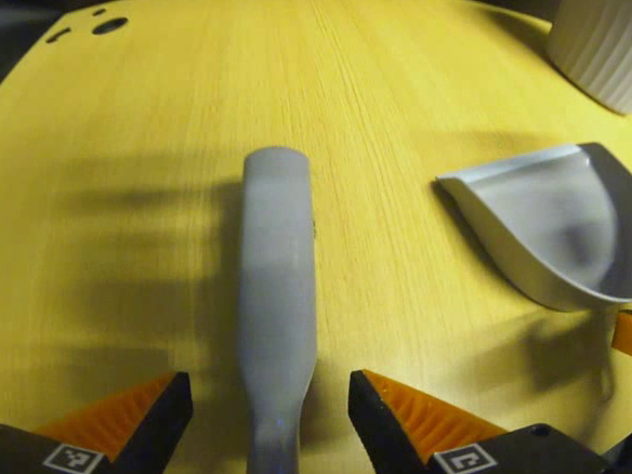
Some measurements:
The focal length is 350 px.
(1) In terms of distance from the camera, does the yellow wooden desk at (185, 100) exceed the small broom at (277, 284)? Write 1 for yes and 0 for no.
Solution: 1
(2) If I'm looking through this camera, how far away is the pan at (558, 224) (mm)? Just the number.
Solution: 226
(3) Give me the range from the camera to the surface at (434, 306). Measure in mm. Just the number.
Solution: 197
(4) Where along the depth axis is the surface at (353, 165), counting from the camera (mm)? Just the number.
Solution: 240
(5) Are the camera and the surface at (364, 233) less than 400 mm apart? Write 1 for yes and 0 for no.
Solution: 1
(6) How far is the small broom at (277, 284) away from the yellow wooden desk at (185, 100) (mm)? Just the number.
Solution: 216
